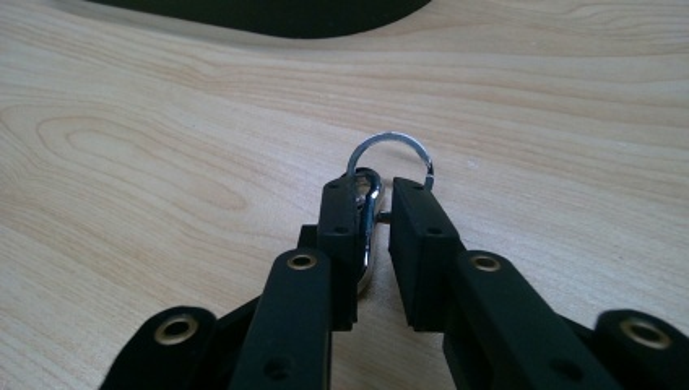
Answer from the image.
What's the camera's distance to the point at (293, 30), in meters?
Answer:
0.18
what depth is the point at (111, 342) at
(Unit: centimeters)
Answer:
11
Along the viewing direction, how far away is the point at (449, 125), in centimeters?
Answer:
14
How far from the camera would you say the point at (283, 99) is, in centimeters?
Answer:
16
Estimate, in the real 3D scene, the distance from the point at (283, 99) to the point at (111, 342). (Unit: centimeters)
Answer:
11
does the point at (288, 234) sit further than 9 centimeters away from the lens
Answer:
yes
